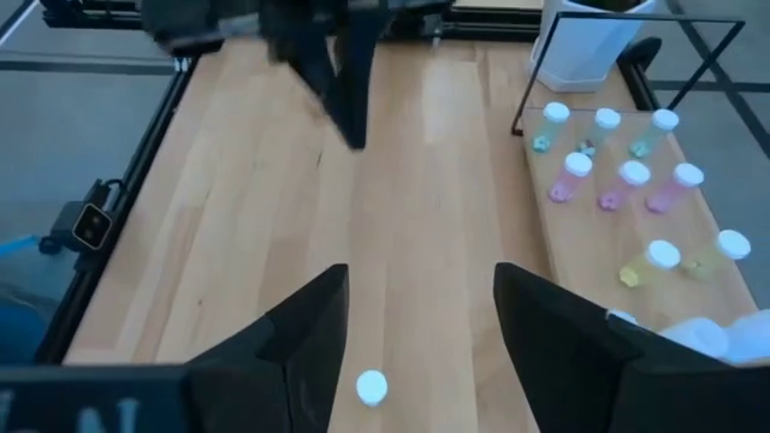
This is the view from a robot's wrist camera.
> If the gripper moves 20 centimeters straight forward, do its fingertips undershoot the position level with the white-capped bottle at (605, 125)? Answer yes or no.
Yes
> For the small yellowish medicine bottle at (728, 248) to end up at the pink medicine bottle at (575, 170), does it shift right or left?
Left
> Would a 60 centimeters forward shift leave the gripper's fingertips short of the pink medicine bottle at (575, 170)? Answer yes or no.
No
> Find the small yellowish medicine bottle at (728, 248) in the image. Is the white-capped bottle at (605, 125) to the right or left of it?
Left
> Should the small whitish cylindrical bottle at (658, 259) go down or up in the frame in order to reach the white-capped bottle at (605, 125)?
Up
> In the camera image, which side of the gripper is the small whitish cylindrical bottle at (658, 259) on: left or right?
Right
